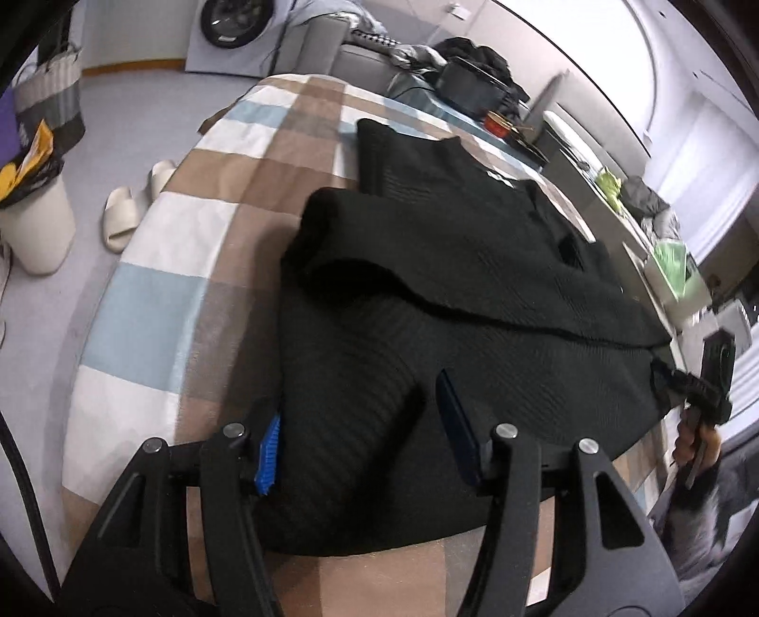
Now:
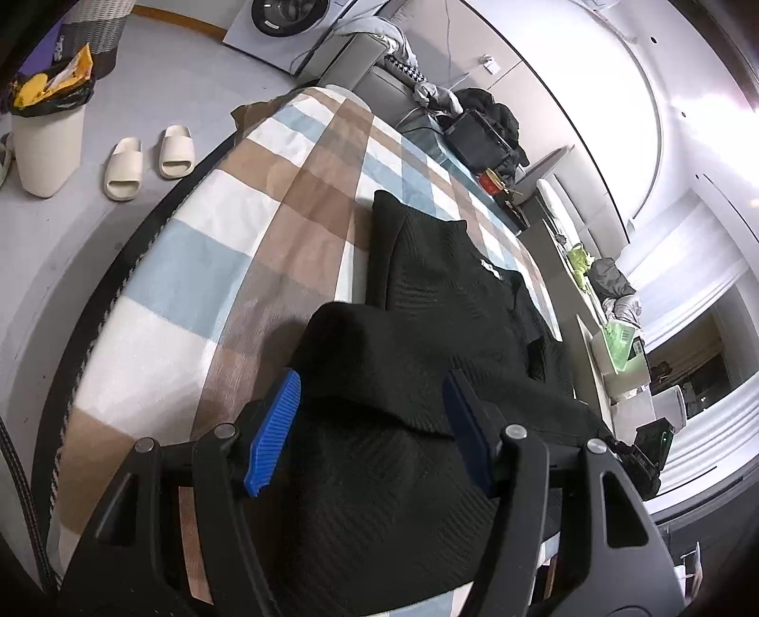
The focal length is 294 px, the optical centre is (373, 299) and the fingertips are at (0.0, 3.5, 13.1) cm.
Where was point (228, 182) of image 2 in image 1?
[175, 202]
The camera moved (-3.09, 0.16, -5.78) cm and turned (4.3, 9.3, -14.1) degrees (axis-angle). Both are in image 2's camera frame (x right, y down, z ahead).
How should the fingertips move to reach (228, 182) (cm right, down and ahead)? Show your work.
In image 1: (175, 202)
Lens distortion: too large to triangulate
Estimated depth ~ 21.1 cm
Right of the camera ~ -12.2 cm
Down from the camera ~ -9.8 cm
Offset = (right, down, depth) - fingertips = (-12.2, -9.8, 21.1) - (0.0, 3.5, 13.1) = (-12.2, -13.3, 8.0) cm
Between the fingers? no
